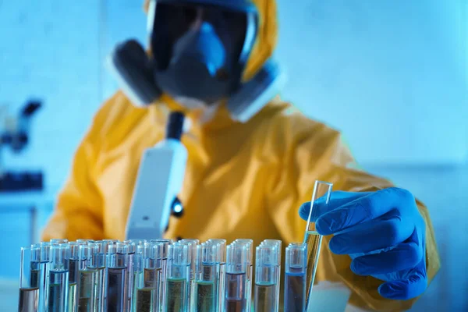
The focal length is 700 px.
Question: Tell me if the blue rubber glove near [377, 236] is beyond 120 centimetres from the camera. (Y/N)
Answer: N

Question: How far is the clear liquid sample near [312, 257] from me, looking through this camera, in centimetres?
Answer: 66.0 centimetres or so.

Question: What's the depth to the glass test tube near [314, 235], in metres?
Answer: Roughly 0.662 metres from the viewpoint.

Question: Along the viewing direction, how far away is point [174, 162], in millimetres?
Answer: About 836 millimetres from the camera.

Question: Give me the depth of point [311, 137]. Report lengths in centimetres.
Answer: 95.5 centimetres, roughly.

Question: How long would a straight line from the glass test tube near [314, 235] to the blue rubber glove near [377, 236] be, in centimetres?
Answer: About 5.9 centimetres, straight-line.

